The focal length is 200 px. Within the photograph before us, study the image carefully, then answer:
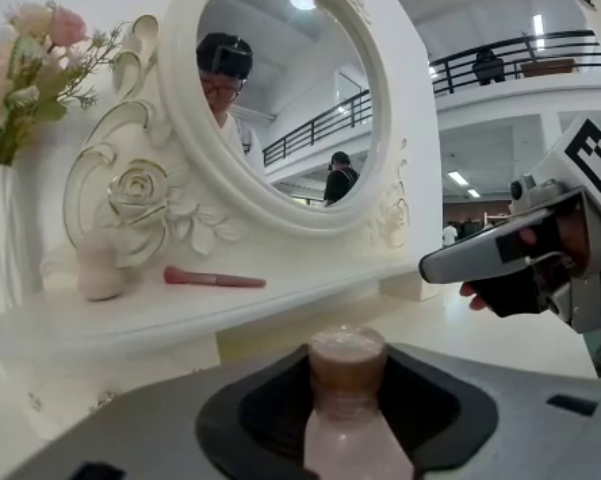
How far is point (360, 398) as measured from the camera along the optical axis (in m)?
0.075

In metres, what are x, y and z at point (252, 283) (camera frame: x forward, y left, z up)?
(0.205, 0.049, -0.043)

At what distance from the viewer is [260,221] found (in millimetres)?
282

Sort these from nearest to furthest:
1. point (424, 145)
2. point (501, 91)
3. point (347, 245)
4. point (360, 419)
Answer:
point (360, 419) < point (347, 245) < point (424, 145) < point (501, 91)

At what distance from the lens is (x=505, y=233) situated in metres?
0.094

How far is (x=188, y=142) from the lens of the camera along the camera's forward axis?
8.64 inches

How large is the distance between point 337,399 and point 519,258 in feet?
0.467

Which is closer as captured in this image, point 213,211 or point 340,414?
point 340,414

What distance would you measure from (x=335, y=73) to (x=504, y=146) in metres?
3.520

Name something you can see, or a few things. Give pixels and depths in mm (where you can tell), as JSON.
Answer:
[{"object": "small bottle", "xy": [352, 475]}, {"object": "tall white vase", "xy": [0, 245]}, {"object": "small pale pink pot", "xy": [99, 271]}, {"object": "ribbed brownish cap", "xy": [349, 358], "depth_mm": 70}]

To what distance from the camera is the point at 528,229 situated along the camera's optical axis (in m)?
0.083

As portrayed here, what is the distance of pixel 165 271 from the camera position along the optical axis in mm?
217

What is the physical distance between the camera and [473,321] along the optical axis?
0.262 meters

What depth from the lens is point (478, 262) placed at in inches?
4.36

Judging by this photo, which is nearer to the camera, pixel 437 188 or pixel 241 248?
pixel 241 248

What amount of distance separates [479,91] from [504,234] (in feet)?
11.657

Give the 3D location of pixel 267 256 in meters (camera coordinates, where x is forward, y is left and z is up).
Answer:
(0.297, 0.048, -0.023)

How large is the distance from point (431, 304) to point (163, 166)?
50.0 centimetres
